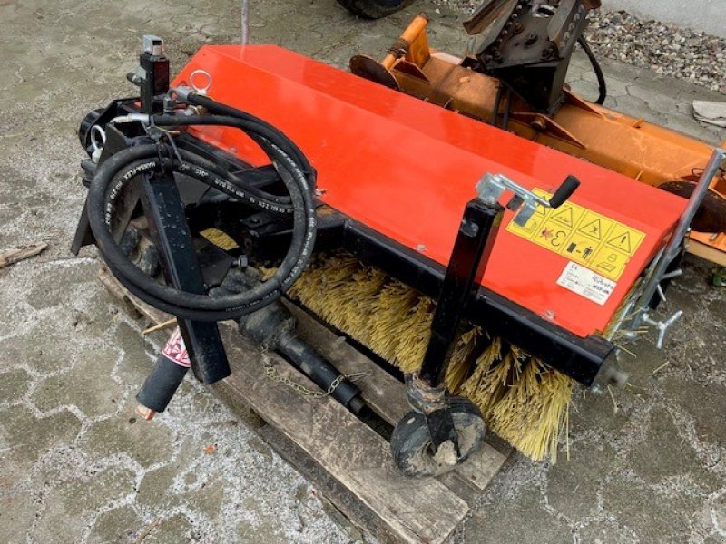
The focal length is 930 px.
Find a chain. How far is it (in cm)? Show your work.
Position in the image: (302, 388)
Opposite edges: (265, 374), (369, 375)
Size in pixels = √((369 − 265)² + (375 − 374)²) = 104 px
True size ≈ 26.9 cm
Depth = focal length × true size / size in pixels = 930 × 26.9 / 104 = 240.5 cm
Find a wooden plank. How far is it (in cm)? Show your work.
Position in the image: (353, 432)
Opposite edges: (103, 269), (458, 519)
Size in pixels = √((458 − 103)² + (519 − 269)²) = 434 px
True size ≈ 107.9 cm
Depth = focal length × true size / size in pixels = 930 × 107.9 / 434 = 231.2 cm
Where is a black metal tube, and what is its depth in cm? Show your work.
Position in the image: (460, 285)
Opposite edges: (427, 383), (485, 205)
Size in pixels = √((485 − 427)² + (383 − 205)²) = 187 px
True size ≈ 36.7 cm
Depth = focal length × true size / size in pixels = 930 × 36.7 / 187 = 182.5 cm
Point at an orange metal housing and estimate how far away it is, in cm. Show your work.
Position in the image: (428, 172)
Opposite edges: (189, 63), (642, 267)
Size in pixels = √((642 − 189)² + (267 − 63)²) = 497 px
True size ≈ 121.2 cm
Depth = focal length × true size / size in pixels = 930 × 121.2 / 497 = 226.8 cm
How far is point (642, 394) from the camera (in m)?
2.672
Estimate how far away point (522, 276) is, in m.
2.060
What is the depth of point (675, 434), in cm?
256.8
